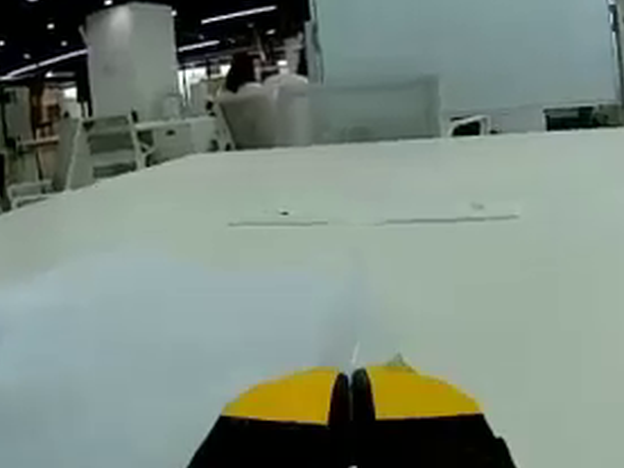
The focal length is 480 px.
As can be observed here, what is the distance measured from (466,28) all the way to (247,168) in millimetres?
762

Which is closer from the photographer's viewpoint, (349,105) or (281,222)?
(281,222)

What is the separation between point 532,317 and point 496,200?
25.6 centimetres

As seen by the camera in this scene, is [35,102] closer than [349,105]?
No

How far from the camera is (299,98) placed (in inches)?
47.31

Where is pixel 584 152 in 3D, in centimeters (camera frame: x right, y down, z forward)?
(42.0, -11.4, 64.4)

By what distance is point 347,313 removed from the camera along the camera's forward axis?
28.9 cm

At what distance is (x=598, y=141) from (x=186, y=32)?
5355mm

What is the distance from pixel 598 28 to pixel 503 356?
1.300m

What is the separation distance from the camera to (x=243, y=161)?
3.227ft

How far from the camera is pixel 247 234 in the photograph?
1.553ft

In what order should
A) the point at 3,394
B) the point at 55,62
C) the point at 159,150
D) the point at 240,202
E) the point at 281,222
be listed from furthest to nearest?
the point at 55,62
the point at 159,150
the point at 240,202
the point at 281,222
the point at 3,394

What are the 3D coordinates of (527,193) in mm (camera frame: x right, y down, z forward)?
(235, -39, 482)

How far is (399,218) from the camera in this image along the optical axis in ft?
1.526

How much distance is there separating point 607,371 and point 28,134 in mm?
5957

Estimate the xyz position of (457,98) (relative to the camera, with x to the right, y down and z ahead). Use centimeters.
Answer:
(40.3, -37.0, 123.6)

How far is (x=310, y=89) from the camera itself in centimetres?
118.6

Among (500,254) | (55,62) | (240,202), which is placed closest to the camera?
(500,254)

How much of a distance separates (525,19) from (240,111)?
1588 millimetres

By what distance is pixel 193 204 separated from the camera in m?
0.623

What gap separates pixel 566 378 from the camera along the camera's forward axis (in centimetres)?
18.7

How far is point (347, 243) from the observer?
0.414 m

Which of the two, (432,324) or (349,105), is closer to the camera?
(432,324)
